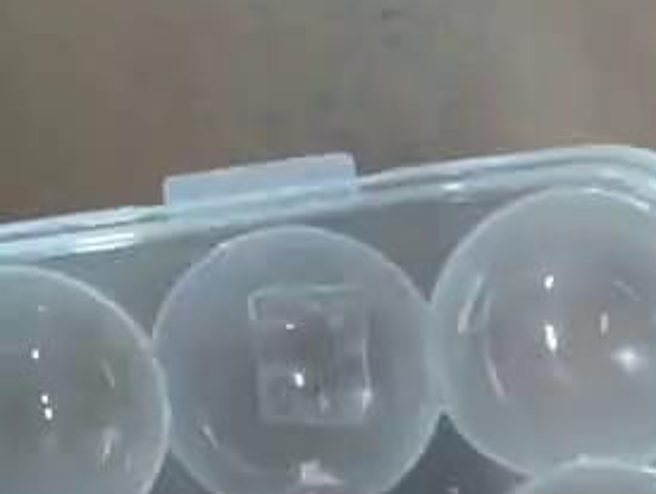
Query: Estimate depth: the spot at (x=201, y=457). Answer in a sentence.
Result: Along the camera's viewing axis, the spot at (x=201, y=457) is 16.2 centimeters out.
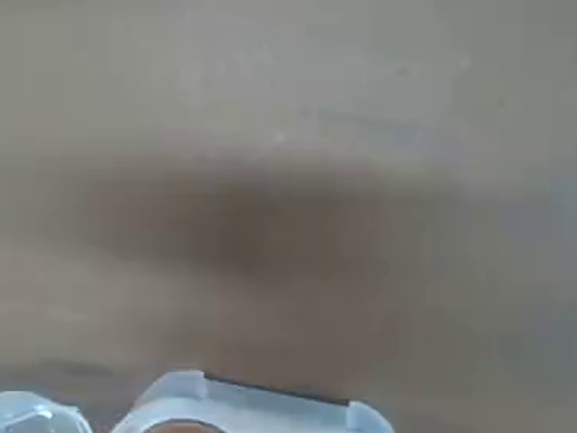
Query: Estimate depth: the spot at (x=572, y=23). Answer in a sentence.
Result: Along the camera's viewing axis, the spot at (x=572, y=23) is 20.2 centimeters out.
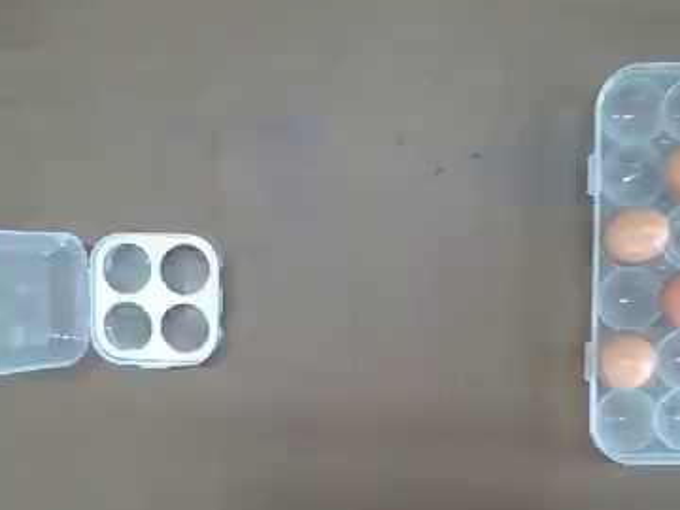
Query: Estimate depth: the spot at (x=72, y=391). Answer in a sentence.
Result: Along the camera's viewing axis, the spot at (x=72, y=391) is 60.5 centimeters out.
